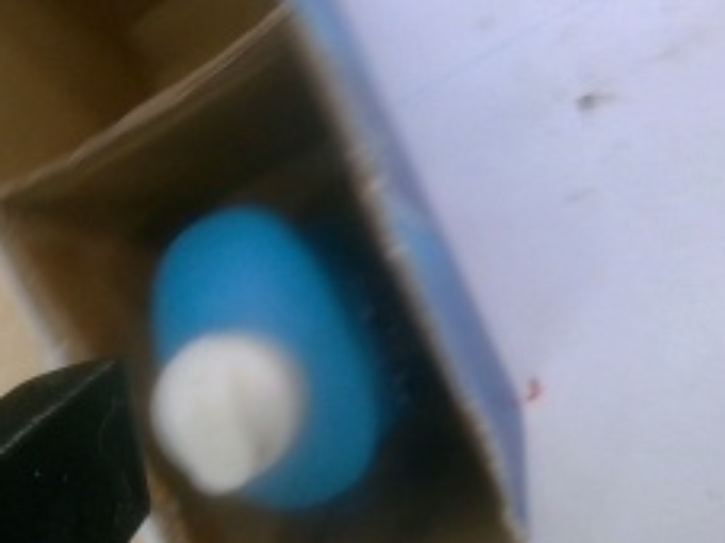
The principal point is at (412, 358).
Q1. Compute the position of the blue bottle relative to the camera in millimeters. Axis convention: x right, y down, z forward.
A1. (-29, 9, 152)

